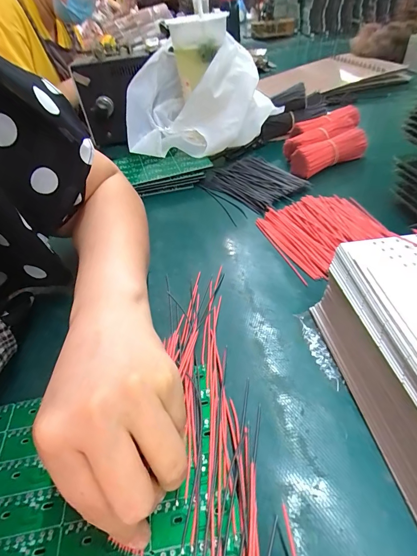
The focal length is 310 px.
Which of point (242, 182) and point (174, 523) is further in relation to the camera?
point (242, 182)

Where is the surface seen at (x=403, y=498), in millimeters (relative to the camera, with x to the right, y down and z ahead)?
(105, 119, 168)

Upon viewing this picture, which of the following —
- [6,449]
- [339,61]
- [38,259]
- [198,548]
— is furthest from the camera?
[339,61]

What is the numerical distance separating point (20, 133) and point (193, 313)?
18.2cm

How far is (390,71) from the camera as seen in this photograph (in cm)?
68.8

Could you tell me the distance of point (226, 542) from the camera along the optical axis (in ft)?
0.515

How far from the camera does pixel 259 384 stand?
0.223m

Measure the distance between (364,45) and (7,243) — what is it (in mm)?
937

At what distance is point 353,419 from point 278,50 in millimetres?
1378

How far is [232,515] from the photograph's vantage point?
0.165 m

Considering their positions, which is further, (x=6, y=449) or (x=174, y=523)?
(x=6, y=449)

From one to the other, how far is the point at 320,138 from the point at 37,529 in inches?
20.25

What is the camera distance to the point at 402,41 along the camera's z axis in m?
0.737

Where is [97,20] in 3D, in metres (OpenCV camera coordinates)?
(-0.522, -1.216, 1.471)

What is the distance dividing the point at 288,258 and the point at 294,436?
0.576 feet

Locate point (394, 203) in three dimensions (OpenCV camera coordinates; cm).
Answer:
(22.6, -9.1, 38.0)

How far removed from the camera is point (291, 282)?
0.294m

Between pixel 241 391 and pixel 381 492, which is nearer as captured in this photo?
pixel 381 492

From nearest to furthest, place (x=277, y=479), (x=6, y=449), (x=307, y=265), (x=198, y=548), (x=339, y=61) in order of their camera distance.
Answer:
(x=198, y=548) → (x=277, y=479) → (x=6, y=449) → (x=307, y=265) → (x=339, y=61)

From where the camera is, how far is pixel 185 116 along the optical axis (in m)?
0.444

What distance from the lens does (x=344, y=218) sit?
34.1 cm

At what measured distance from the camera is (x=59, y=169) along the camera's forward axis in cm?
23.9

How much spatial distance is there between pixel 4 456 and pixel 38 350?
0.086 m
